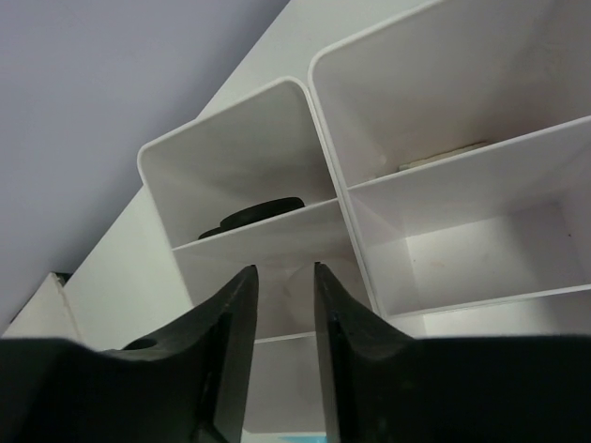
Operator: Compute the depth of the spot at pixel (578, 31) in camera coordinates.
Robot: about 12.3 centimeters
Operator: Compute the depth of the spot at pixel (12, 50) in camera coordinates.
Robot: about 27.2 centimeters
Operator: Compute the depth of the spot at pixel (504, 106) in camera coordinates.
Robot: about 18.2 centimeters
